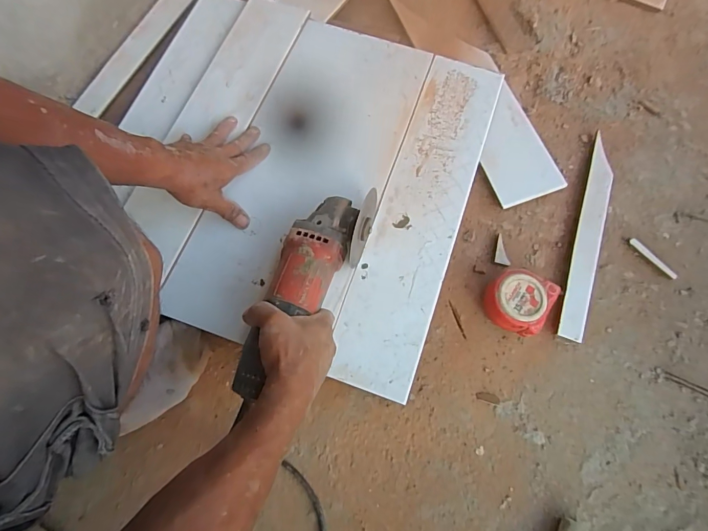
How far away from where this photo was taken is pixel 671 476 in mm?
465

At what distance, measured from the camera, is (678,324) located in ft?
1.696

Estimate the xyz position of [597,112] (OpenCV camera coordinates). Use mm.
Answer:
(374, -234, 620)

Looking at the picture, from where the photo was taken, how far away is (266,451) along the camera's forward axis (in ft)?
1.038

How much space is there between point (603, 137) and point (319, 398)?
0.559 meters

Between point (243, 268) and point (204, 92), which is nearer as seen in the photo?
point (243, 268)

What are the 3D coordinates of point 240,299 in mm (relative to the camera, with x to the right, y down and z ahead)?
(-140, 41, 501)

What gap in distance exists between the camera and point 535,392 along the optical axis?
49.2 centimetres

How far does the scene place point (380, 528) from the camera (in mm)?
453

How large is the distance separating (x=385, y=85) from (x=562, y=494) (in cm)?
57.9

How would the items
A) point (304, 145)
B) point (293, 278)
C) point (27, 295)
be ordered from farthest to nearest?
point (304, 145) → point (293, 278) → point (27, 295)

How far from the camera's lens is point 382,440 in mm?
478

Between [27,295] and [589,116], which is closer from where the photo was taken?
[27,295]

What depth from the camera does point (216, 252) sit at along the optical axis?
20.44 inches

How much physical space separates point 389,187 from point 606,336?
337 millimetres

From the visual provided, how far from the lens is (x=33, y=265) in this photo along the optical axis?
0.173 meters

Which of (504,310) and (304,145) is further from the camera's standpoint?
(304,145)

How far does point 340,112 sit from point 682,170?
1.649 feet

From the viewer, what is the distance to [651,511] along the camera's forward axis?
1.498 ft

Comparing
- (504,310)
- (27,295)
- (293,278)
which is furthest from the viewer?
(504,310)

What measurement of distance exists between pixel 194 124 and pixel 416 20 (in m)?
0.395

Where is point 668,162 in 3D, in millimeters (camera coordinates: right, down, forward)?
(458, -149, 589)

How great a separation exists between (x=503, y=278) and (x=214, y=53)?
53.4 centimetres
